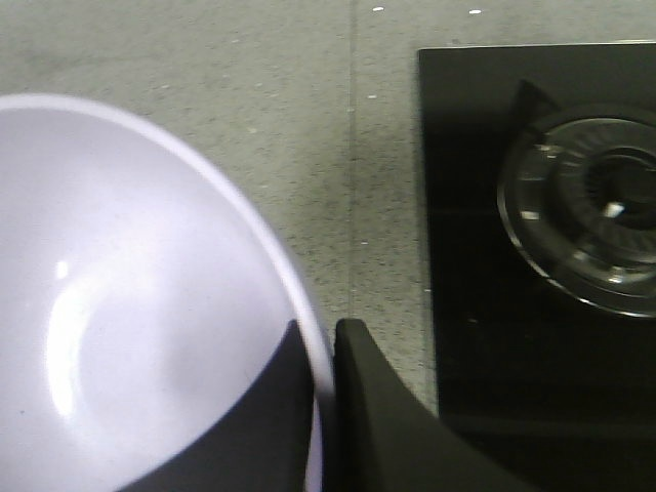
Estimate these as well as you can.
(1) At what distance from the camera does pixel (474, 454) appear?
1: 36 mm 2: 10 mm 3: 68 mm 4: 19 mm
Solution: 3
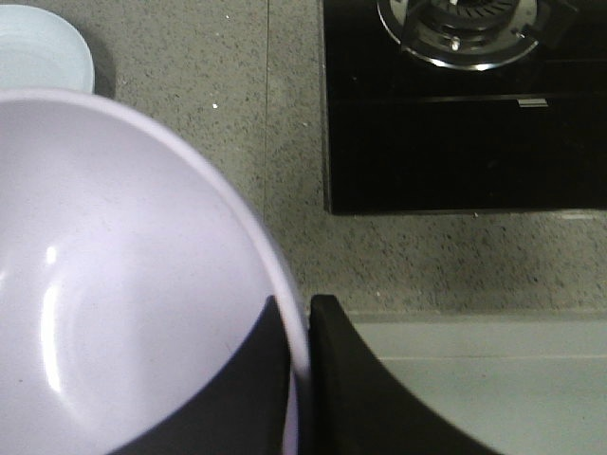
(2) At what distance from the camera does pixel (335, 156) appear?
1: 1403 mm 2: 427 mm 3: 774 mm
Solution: 2
